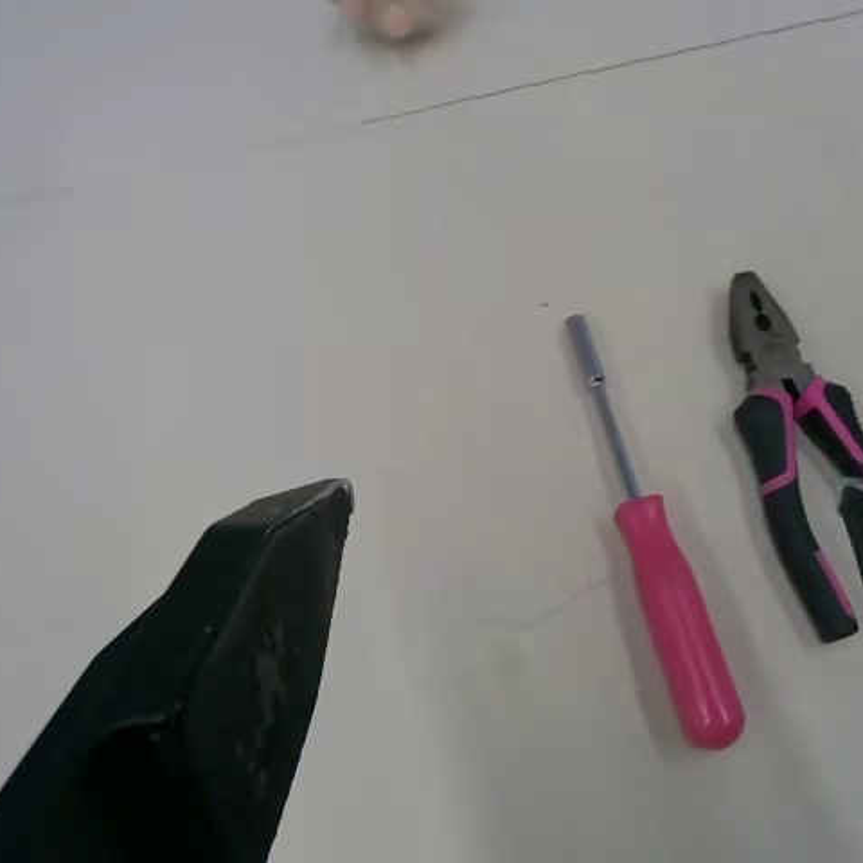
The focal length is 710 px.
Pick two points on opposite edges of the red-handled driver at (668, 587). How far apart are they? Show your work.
Physical size ~ 17.4 cm
Endpoints: (577, 314), (722, 748)
Size in the image = sqrt((722 - 577)**2 + (748 - 314)**2) = 458 px
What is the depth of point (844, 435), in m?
0.27
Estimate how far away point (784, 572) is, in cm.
26.2
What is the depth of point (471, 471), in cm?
27.6
